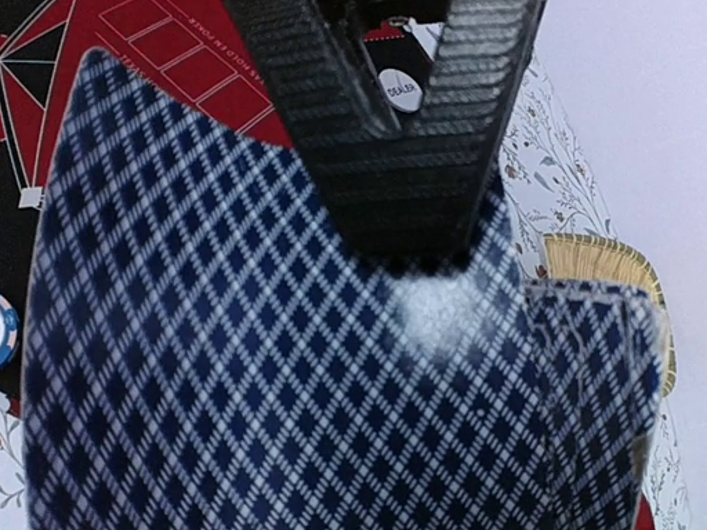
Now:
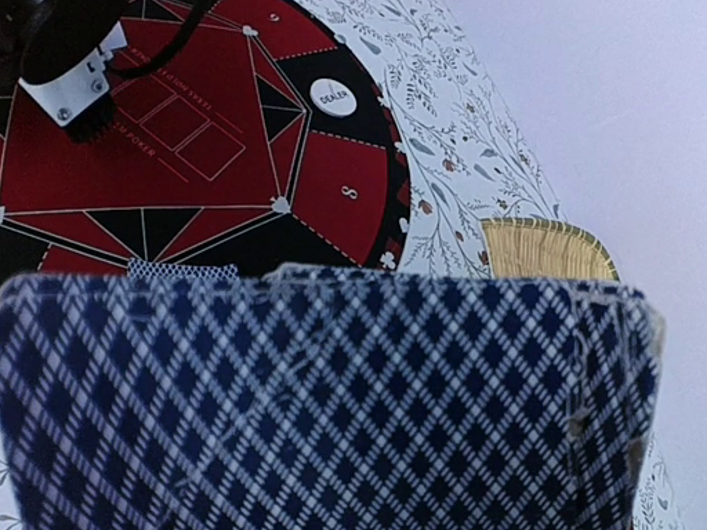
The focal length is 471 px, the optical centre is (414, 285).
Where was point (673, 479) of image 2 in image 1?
[692, 503]
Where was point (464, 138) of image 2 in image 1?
[525, 144]
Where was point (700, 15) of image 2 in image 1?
out of view
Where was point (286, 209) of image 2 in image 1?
hidden
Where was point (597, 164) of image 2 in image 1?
[653, 184]
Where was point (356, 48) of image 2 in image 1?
[423, 39]
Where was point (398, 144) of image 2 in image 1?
hidden
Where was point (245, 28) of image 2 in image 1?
hidden
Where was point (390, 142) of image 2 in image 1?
hidden
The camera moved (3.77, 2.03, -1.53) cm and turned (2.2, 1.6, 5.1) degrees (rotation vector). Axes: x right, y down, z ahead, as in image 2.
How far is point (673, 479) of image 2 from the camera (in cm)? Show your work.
Match in image 1: (692, 503)
Lens distortion: too large to triangulate
Depth ≈ 47.6 cm
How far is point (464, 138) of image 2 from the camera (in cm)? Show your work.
Match in image 1: (525, 144)
Lens distortion: too large to triangulate
Depth ≈ 51.0 cm
